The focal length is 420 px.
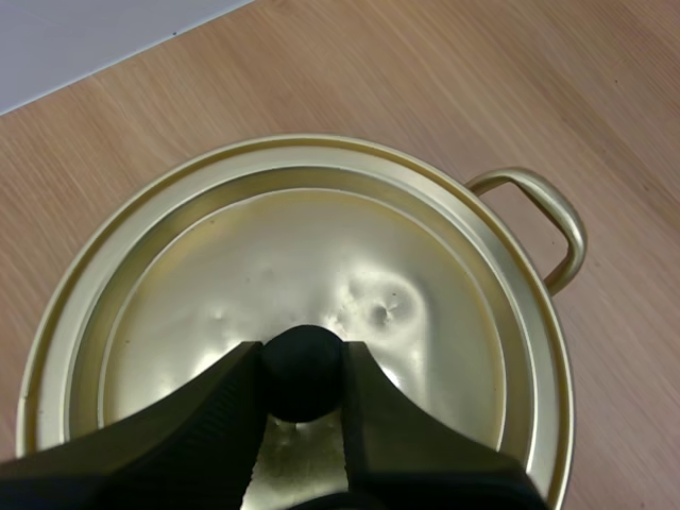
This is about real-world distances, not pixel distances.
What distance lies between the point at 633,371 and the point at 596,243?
0.244 ft

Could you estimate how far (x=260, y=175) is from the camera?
0.482 feet

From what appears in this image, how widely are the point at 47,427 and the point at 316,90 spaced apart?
220mm

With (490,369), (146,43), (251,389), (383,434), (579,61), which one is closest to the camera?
(383,434)

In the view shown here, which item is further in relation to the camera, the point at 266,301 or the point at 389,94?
the point at 389,94

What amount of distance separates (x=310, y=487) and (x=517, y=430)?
70mm

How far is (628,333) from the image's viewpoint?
0.232 metres

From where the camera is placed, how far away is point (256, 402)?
11.8 centimetres

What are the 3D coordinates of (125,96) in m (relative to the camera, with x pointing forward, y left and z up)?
(0.252, 0.136, 0.097)

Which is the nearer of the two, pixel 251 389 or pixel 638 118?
pixel 251 389

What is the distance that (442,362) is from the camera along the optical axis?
142mm

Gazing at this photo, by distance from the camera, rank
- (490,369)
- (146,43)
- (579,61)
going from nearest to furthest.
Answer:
(490,369) → (146,43) → (579,61)

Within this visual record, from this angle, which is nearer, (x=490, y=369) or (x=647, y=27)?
(x=490, y=369)

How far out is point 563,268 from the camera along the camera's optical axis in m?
0.158

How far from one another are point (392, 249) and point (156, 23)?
0.229m

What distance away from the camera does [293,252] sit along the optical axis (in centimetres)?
14.8

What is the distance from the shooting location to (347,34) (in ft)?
0.905

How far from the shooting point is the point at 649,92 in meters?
0.279

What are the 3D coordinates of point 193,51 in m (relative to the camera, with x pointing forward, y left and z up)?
(0.264, 0.099, 0.131)

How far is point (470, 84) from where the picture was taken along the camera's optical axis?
0.271 metres

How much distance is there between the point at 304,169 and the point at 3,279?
0.186 meters

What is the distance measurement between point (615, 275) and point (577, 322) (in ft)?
0.129

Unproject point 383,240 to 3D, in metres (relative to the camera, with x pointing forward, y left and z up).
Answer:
(0.149, -0.013, 0.005)
